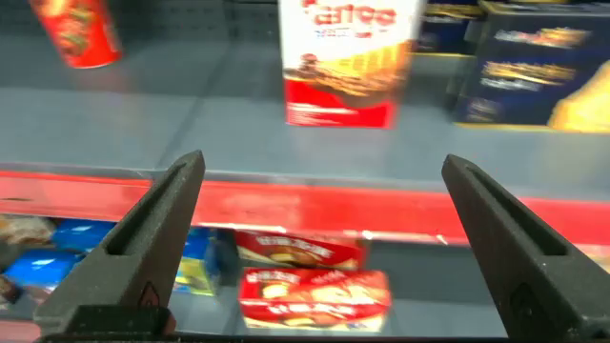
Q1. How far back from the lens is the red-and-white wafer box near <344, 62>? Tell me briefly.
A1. Estimated at 267 mm.

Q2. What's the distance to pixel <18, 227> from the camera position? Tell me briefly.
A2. Approximately 572 mm.

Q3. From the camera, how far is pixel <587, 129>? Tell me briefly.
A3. About 307 mm.

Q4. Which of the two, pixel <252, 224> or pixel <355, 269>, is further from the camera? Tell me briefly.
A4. Pixel <355, 269> is more distant.

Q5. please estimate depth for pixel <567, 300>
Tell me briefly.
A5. 66 mm, roughly.

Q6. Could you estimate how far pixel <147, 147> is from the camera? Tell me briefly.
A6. It's about 296 mm away.

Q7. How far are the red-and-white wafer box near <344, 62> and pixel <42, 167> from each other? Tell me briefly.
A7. 282 mm or so.

